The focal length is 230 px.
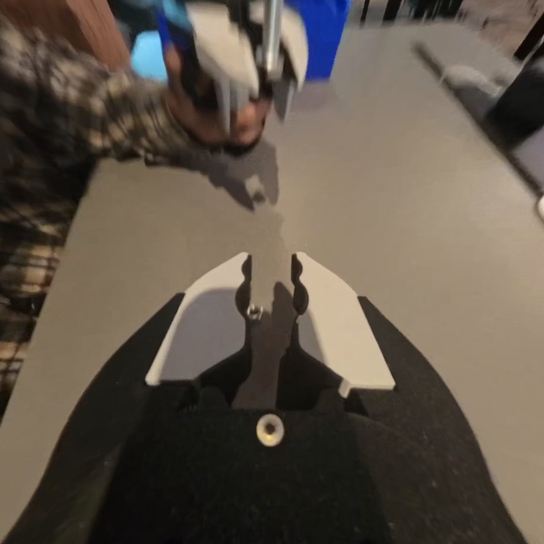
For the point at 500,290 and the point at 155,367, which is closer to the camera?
the point at 155,367

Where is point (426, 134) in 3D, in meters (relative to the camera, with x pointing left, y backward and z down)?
(-0.238, -0.351, -0.211)

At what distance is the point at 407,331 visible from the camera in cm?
21.8

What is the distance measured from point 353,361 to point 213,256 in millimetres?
213

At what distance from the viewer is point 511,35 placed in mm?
2230

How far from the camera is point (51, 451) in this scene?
0.178 m

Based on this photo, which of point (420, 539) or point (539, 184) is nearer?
point (420, 539)

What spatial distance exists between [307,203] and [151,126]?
20.5cm

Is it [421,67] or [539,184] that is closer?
[539,184]

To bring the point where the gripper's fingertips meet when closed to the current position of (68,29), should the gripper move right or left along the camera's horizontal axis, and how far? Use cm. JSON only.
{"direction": "left", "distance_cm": 44.1}

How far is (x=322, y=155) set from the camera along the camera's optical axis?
1.087 feet

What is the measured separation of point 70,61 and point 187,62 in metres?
0.258

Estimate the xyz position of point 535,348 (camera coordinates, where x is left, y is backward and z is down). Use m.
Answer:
(-0.243, -0.210, 0.070)

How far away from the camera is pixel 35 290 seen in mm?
247

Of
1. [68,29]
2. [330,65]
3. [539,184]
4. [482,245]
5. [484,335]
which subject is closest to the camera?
[484,335]

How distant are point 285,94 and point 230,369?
0.629ft

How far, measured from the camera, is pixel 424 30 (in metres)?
0.516

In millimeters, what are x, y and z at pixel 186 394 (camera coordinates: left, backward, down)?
(23, -61, 32)

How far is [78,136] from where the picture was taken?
304 millimetres

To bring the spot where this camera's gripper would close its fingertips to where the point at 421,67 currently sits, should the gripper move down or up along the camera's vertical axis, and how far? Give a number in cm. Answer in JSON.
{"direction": "up", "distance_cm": 38.6}

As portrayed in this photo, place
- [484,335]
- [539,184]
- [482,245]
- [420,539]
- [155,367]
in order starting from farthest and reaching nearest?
[539,184], [482,245], [484,335], [155,367], [420,539]

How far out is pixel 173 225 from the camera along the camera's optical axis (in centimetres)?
27.5

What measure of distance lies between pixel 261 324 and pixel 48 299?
0.221 meters

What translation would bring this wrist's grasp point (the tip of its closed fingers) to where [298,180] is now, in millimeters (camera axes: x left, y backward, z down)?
(-36, -165, -114)

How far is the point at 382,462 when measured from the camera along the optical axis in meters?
0.045

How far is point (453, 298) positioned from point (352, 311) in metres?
0.213

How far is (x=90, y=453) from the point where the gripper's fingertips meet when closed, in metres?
0.113
